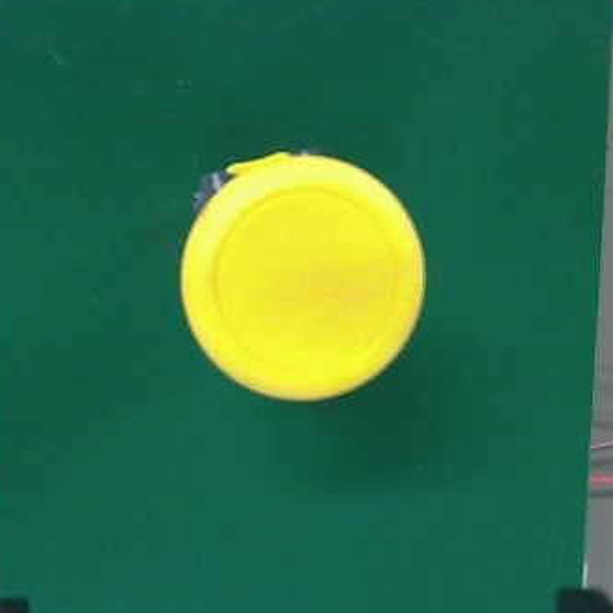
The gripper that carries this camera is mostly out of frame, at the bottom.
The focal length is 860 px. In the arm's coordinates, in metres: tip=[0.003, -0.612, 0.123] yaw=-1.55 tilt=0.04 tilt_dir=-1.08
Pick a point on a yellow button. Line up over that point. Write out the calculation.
Yellow button: pixel (304, 265)
Going straight down, the gripper lands at: (264, 515)
Error right in the picture ≈ 0.004 m
Error up in the picture ≈ 0.065 m
Picture right, in the arm's axes = (cos(yaw), sin(yaw)) = (cos(-1.55), sin(-1.55)) = (0.021, -1.000)
Picture up, in the arm's axes = (-sin(yaw), cos(yaw)) = (1.000, 0.021)
Move = error right * picture right + error up * picture up = 0.004 * (0.021, -1.000) + 0.065 * (1.000, 0.021) = (0.065, -0.003) m
Goal = tip + move = (0.003, -0.612) + (0.065, -0.003) = (0.068, -0.615) m
Distance to move = sqrt(0.065^2 + (-0.003)^2) = 0.065 m
Lined up to begin with (within 0.02 m)? 0.065 >= 0.02, so no
